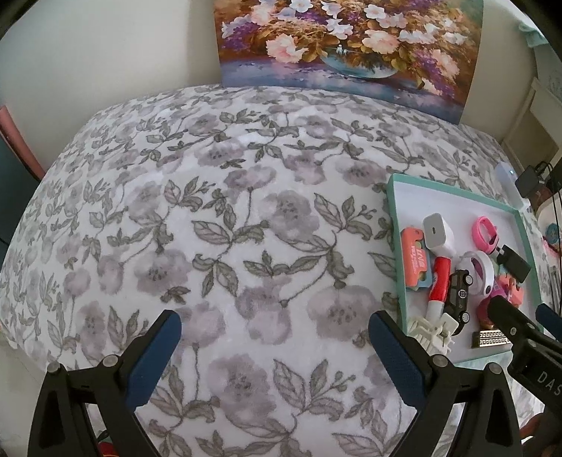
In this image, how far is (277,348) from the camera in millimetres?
196

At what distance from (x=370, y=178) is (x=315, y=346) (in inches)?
9.06

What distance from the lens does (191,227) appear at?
10.57 inches

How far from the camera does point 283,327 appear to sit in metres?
0.207

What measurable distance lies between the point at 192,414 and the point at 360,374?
170 millimetres

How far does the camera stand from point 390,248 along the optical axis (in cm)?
24.9

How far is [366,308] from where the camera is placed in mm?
214

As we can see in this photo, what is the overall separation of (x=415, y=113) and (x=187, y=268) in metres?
0.550

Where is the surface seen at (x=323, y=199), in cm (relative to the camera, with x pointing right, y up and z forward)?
(5.3, 3.6, 28.4)

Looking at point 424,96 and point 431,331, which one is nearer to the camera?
point 431,331

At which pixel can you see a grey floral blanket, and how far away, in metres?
[214, 230], 0.265 metres

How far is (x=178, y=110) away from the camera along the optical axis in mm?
427

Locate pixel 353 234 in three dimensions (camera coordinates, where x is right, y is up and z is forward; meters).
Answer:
(0.085, -0.006, 0.259)

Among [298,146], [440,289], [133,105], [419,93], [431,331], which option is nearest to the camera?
[431,331]

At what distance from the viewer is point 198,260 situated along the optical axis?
0.245 m

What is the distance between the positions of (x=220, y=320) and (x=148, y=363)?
15.0cm

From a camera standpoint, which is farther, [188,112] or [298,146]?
[188,112]

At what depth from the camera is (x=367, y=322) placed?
206 millimetres
